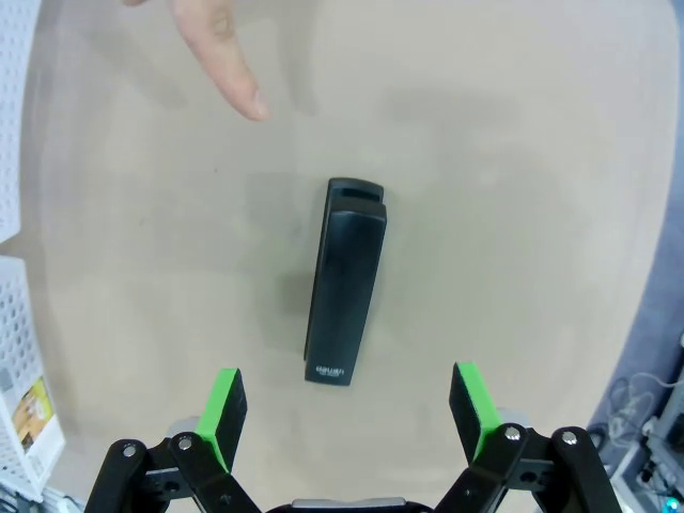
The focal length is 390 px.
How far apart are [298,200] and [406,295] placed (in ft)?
0.296

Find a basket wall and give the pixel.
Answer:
(14,128)

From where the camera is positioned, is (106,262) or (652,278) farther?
(652,278)

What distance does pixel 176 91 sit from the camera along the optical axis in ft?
0.671

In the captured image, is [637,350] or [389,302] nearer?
[389,302]

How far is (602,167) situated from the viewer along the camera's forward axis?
0.222m

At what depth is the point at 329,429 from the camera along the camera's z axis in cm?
27.5

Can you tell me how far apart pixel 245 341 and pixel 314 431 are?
9.0 centimetres

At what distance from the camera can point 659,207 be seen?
23.1cm

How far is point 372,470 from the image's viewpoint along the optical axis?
28.9 cm

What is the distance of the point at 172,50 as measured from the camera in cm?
19.7

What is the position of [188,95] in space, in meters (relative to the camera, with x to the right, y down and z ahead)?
(-0.093, -0.101, 0.206)

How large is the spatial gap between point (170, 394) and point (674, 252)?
1.777 m

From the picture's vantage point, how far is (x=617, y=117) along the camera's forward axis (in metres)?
0.212

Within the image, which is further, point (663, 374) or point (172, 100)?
point (663, 374)

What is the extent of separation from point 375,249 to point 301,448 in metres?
0.188

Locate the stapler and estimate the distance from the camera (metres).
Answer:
(345,283), 0.189 metres

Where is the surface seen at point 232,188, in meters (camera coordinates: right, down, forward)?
(-0.066, -0.045, 0.223)

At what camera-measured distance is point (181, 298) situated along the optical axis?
9.54 inches
